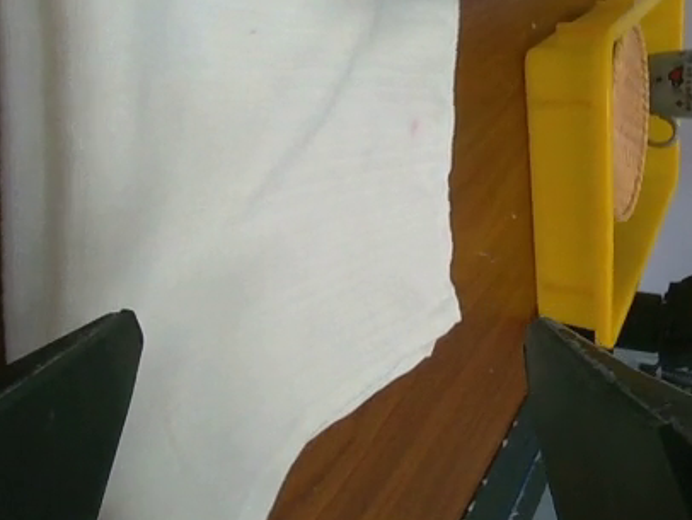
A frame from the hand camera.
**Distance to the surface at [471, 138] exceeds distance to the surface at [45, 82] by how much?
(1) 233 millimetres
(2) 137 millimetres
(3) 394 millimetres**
(1) 233 millimetres

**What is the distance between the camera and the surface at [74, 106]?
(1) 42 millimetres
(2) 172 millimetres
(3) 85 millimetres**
(2) 172 millimetres

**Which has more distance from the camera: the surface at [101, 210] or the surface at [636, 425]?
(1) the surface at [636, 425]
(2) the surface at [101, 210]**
(2) the surface at [101, 210]

